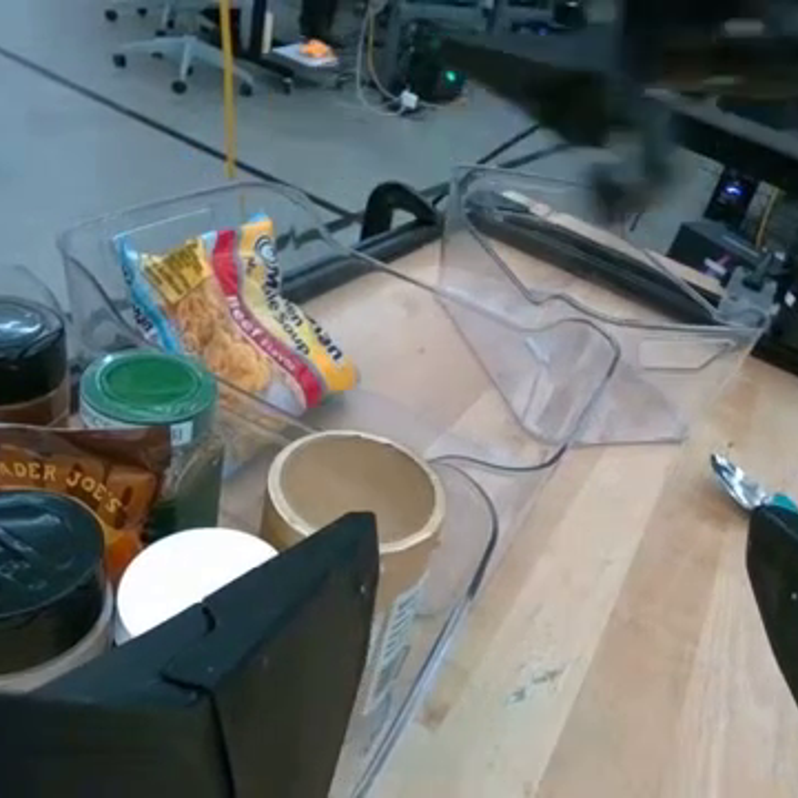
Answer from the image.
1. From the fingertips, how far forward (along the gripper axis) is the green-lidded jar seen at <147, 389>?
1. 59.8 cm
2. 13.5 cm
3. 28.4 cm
2
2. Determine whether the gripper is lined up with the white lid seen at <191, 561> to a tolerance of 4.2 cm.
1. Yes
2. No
2
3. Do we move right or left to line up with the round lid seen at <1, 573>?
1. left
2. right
1
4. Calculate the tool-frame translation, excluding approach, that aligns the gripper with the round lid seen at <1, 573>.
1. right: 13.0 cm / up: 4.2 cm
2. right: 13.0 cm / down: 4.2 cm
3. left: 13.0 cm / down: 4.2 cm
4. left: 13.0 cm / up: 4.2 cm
3
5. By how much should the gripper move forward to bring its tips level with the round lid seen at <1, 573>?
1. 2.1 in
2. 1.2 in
1
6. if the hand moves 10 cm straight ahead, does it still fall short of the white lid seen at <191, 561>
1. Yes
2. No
2
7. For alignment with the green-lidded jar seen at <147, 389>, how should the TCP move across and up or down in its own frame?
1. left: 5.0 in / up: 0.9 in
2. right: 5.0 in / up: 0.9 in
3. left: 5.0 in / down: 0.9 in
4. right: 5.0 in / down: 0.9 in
3
